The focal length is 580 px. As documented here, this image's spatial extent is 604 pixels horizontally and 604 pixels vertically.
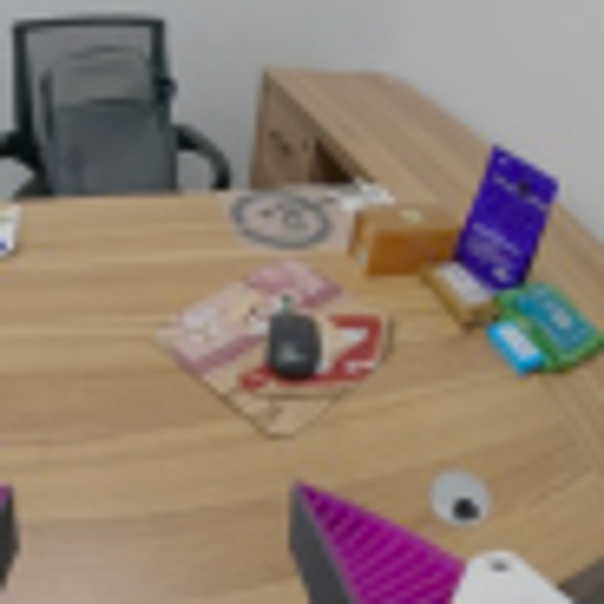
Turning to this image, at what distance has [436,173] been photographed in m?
1.168

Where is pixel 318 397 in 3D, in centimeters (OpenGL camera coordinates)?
(2.0, -10.2, -61.7)

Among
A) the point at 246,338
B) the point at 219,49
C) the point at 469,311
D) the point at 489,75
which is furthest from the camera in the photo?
the point at 219,49

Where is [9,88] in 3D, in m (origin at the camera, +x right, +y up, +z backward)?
(-0.921, 0.705, -1.604)

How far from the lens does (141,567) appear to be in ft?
1.386

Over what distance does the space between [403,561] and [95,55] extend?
144.2 cm

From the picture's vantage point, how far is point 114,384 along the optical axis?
1.867 ft

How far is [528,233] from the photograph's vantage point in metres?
0.795

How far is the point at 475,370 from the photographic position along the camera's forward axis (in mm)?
704

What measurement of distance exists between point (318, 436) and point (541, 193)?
491 millimetres

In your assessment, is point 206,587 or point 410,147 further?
point 410,147

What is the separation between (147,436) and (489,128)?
1256mm

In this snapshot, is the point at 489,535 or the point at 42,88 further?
the point at 42,88

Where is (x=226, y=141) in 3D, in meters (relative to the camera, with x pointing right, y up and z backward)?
(-0.259, 0.583, -2.019)

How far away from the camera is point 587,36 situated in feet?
3.413

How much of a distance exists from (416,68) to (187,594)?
5.383 feet

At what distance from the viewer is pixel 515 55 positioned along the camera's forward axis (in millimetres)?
1274

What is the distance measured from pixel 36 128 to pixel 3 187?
589mm

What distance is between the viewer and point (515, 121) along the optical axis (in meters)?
1.327

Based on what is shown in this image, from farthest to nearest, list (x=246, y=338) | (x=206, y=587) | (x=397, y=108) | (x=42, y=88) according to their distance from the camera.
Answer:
(x=397, y=108)
(x=42, y=88)
(x=246, y=338)
(x=206, y=587)

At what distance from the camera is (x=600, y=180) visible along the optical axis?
110.7 centimetres

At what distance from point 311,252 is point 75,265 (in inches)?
13.24

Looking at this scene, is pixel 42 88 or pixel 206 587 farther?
pixel 42 88
